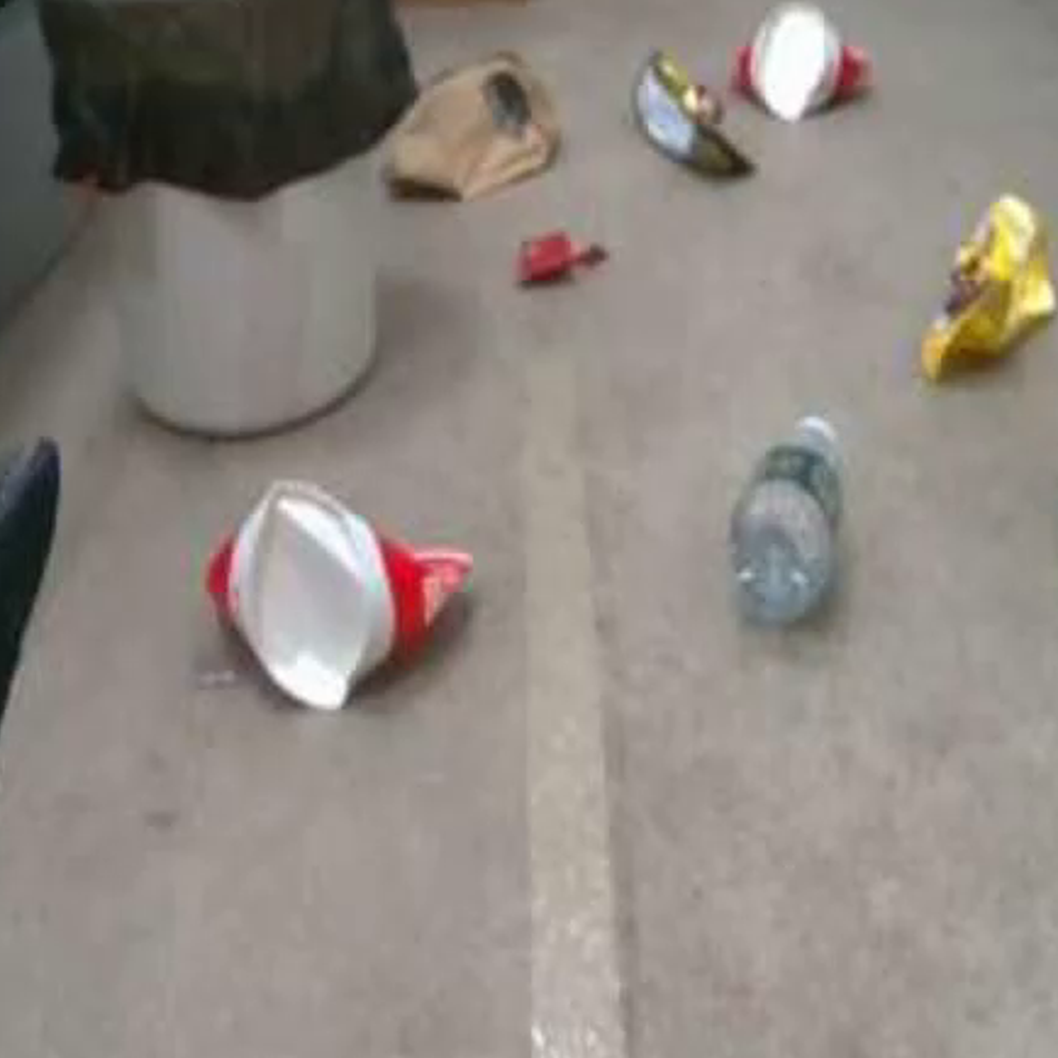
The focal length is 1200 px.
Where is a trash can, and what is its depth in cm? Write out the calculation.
Pixel: (223, 25)
Edges: (77, 180), (375, 145)
Apparent size = √((375 - 77)² + (180 - 145)²) = 300 px
Actual size ≈ 20.5 cm
Depth = focal length × actual size / apparent size = 1200 × 20.5 / 300 = 82.0 cm
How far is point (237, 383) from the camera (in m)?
0.873
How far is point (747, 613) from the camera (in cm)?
69.7
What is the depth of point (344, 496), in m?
0.824
